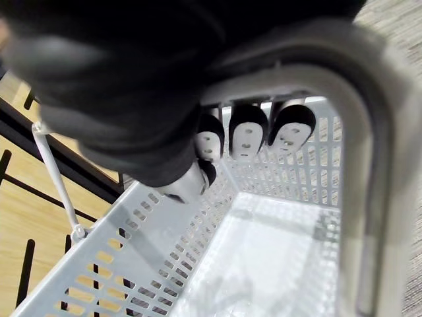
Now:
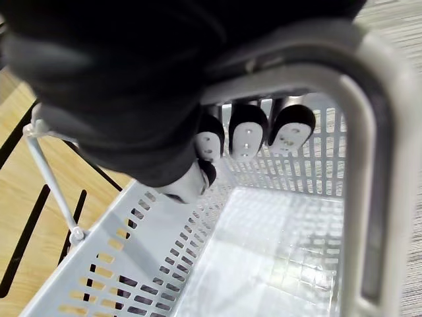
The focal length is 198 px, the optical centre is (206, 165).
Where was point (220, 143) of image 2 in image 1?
on the gripper
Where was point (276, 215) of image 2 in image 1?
[244, 194]
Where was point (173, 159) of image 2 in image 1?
on the gripper
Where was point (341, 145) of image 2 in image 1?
hidden
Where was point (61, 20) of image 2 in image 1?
on the gripper
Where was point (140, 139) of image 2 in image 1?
on the gripper
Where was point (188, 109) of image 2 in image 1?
on the gripper
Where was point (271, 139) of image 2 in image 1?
on the gripper
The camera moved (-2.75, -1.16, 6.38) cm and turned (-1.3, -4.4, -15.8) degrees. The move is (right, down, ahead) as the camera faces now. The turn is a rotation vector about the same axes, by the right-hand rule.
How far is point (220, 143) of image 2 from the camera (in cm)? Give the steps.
Same point in image 1: it moves with the camera, so can't triangulate
Estimated depth: about 9.8 cm
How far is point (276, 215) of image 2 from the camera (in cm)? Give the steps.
Same point in image 1: (244, 194)
Lens distortion: small
With the camera's turn undone = (244, 194) rotated by (1.3, 4.4, 15.8) degrees = (251, 201)
Shift in x = 251 - 276 = -25 px
Pixels from centre = 251 - 206 = 45 px
Depth = (focal length * move right - pixels from centre * move ahead) / shift = (198 * (-2.75) - 45 * 6.38) / (-25) = (-544.5 - 287.1) / (-25) = -831.6 / (-25) = 33.3 cm
